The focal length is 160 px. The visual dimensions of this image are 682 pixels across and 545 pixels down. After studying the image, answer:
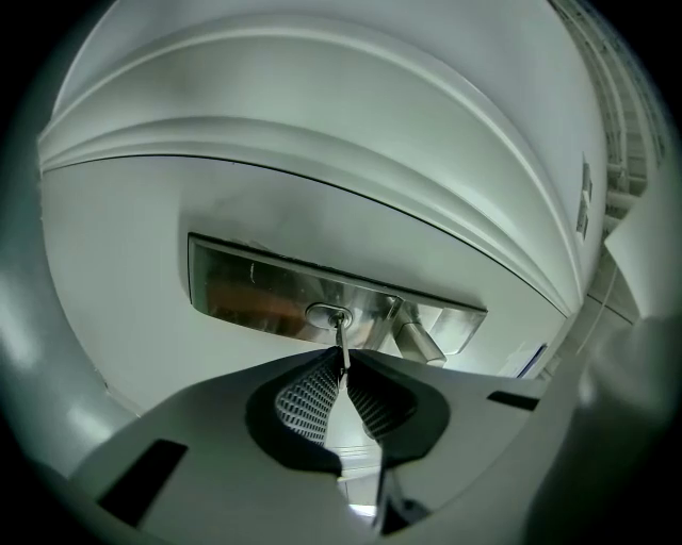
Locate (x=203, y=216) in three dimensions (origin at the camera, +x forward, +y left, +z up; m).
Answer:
(0.093, 0.101, 0.040)

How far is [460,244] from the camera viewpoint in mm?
128

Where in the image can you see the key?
(342,342)

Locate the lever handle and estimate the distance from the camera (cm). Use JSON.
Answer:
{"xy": [421, 342], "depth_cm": 12.2}

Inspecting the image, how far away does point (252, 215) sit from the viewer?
0.325 ft

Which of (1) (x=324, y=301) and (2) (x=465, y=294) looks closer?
(1) (x=324, y=301)

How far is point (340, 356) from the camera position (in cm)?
9.9

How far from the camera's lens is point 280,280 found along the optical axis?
109 millimetres

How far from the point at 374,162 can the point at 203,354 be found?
0.26 m

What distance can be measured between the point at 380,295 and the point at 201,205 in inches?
5.90

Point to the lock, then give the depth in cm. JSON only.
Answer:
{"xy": [327, 315], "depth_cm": 12.3}

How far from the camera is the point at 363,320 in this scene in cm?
12.8

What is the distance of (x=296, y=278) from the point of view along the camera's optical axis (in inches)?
4.31

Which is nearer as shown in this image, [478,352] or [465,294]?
[465,294]

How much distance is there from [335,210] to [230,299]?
0.10m

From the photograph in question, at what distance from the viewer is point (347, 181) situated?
0.10 m

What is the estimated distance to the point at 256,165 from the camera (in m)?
0.09

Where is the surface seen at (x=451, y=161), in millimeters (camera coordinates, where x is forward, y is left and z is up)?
(88, -78, 79)

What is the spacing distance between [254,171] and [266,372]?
117 mm

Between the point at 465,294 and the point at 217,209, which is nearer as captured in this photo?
the point at 217,209
